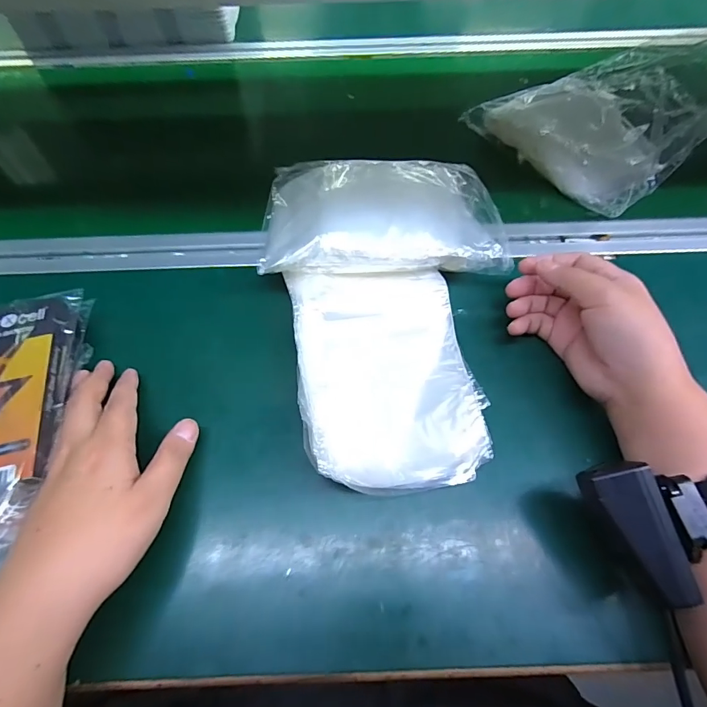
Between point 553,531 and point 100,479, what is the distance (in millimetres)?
272

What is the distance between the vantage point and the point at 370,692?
0.298 meters

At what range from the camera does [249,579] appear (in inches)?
9.99

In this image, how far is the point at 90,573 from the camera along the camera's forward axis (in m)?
0.208

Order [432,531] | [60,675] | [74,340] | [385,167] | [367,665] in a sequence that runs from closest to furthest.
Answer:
[60,675] < [367,665] < [432,531] < [74,340] < [385,167]

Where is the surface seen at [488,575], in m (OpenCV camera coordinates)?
(0.083, 0.136, 0.255)

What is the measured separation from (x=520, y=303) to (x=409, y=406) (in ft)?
0.390

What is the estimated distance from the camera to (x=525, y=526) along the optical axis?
0.267 meters

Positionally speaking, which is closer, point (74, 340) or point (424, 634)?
point (424, 634)

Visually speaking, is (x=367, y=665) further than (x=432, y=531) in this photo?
No

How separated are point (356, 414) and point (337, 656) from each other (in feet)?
0.458

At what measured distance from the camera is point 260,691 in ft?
0.956

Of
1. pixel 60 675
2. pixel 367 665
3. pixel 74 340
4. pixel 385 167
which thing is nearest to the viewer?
pixel 60 675

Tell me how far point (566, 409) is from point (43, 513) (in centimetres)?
33.2

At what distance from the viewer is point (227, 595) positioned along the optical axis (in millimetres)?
250

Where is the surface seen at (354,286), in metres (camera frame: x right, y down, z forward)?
(0.001, -0.054, 0.337)

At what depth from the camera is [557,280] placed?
0.985 feet

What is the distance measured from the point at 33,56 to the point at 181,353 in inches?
22.62

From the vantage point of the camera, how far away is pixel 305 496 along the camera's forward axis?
11.02 inches

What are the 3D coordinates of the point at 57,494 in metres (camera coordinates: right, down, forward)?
(-0.163, 0.077, 0.229)

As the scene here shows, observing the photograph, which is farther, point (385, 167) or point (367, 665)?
point (385, 167)

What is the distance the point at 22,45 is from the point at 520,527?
32.99 inches

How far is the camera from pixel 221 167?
97.5cm
